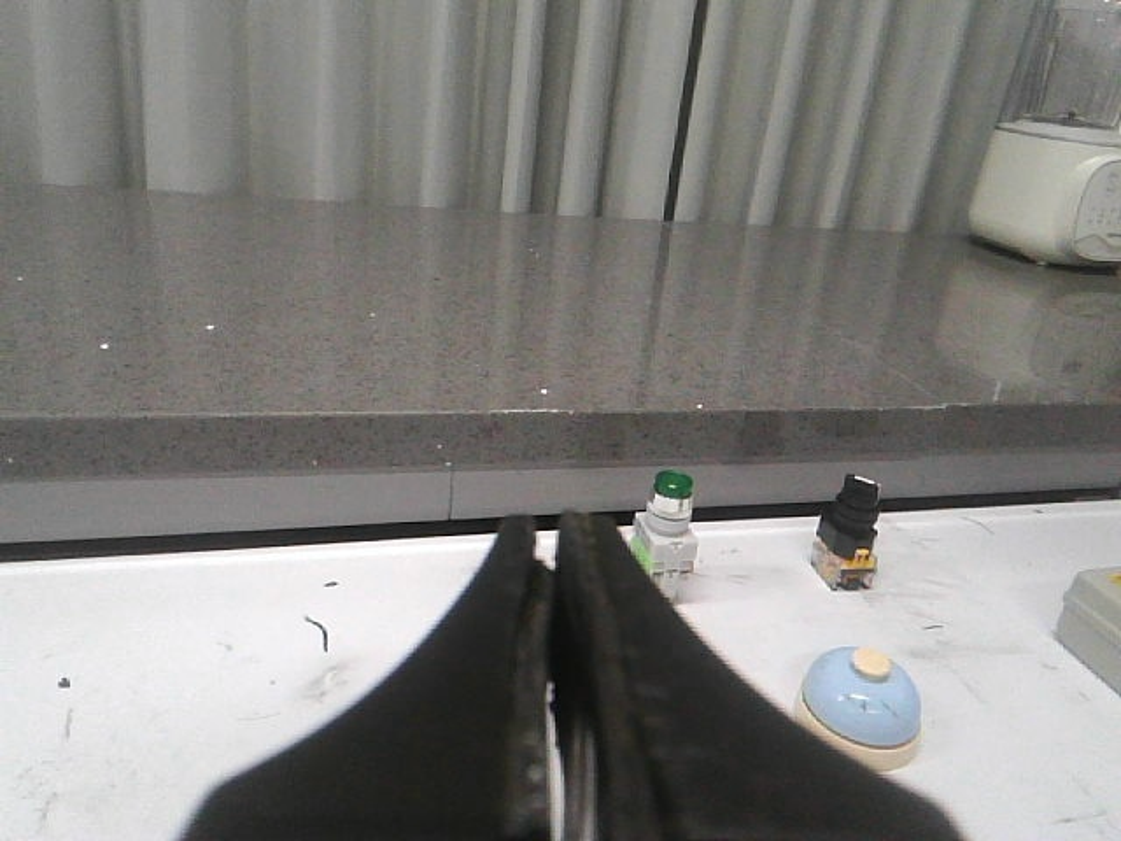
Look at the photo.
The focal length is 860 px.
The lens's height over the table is 33.2 centimetres.
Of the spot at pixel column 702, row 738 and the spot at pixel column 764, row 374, the spot at pixel column 702, row 738 is higher.
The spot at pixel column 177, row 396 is 9.5 centimetres above the table.
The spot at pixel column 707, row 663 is 27.8 centimetres above the table.
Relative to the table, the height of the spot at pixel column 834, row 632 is 0.0 centimetres.
